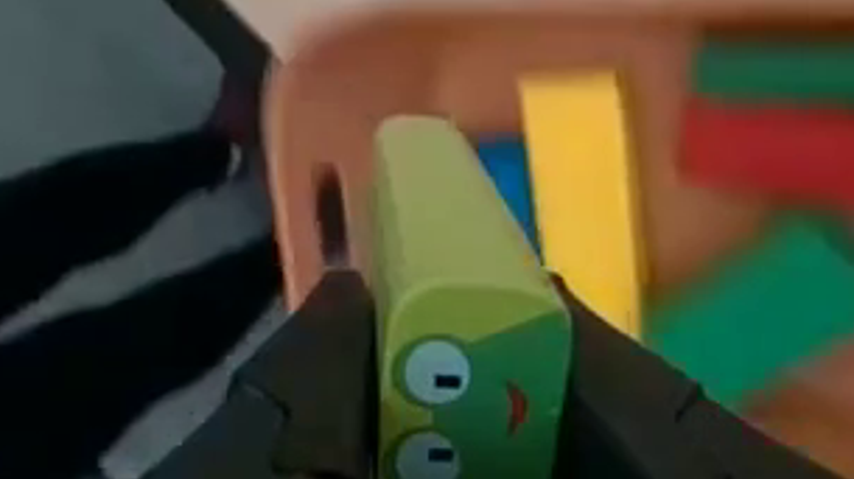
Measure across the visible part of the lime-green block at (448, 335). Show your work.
Real span ≈ 1.6 cm
Opposite edges: (380, 337), (573, 334)
Span in pixels = sqrt((573 - 380)^2 + (337 - 334)^2) = 193 px
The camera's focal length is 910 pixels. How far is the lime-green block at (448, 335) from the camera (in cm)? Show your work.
Depth = focal length * real span / span in pixels = 910 * 1.6 / 193 = 7.5 cm
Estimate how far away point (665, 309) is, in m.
0.259
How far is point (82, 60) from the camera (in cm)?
161.0
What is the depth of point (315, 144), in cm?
24.7
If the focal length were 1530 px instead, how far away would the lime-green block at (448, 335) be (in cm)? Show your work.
Depth = focal length * real span / span in pixels = 1530 * 1.6 / 193 = 12.7 cm
